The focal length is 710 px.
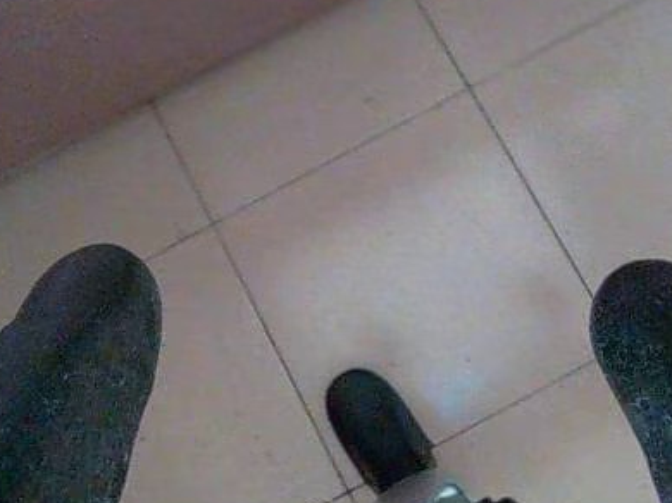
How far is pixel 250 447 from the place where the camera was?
2.160 ft

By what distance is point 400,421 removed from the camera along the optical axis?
2.113 ft

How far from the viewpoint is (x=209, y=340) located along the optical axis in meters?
0.674

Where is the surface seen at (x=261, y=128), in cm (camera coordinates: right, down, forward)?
(-7.7, -12.6, 70.5)

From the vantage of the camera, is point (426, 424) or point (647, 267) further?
point (426, 424)

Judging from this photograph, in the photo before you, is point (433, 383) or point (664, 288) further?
point (433, 383)

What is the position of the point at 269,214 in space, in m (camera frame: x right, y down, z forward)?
(-0.067, -0.037, 0.692)

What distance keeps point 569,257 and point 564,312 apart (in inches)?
2.16

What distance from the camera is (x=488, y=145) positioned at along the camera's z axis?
27.55 inches

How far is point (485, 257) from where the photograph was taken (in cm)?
68.4

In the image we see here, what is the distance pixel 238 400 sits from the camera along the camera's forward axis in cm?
66.5

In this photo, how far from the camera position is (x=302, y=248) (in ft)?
2.250

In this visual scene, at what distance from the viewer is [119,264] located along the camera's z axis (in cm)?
9.4

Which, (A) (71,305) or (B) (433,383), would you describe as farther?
(B) (433,383)

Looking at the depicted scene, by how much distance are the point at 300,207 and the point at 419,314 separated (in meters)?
0.159

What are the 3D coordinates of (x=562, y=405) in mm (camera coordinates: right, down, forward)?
(218, 149, 661)

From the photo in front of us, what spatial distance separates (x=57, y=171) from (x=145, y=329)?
0.661 meters

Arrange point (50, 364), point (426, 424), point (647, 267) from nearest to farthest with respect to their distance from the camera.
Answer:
point (50, 364) → point (647, 267) → point (426, 424)

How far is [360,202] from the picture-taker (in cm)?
69.3

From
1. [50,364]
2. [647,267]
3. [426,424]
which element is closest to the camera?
[50,364]

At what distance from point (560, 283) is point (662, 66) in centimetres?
25.2

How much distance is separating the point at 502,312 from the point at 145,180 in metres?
0.382

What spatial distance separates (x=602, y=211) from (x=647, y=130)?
0.098 meters
